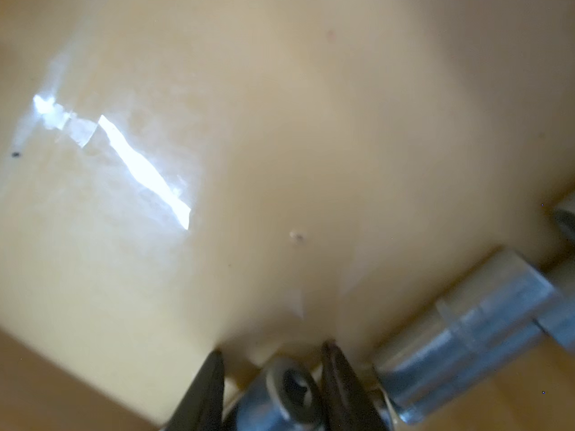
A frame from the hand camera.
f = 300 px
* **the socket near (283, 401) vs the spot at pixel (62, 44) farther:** the socket near (283, 401)
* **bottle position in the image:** no bottle in view
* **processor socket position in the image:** not in frame
